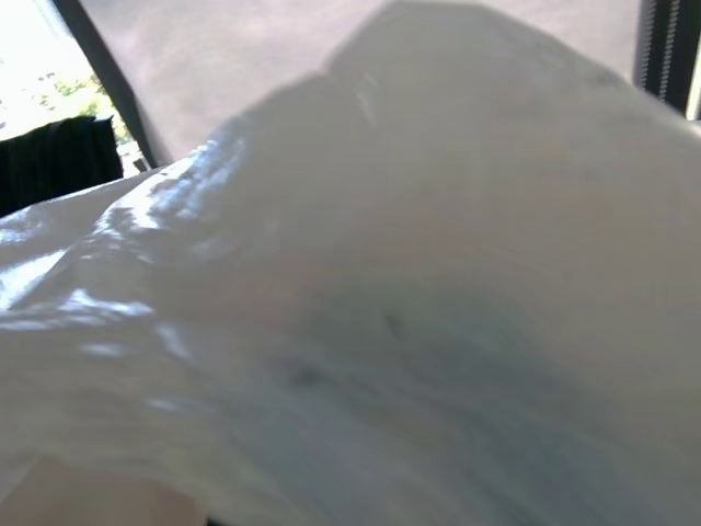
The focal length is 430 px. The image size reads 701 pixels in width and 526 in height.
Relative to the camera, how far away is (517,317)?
21.6 cm

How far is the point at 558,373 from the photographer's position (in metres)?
0.196

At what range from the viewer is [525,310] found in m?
0.217
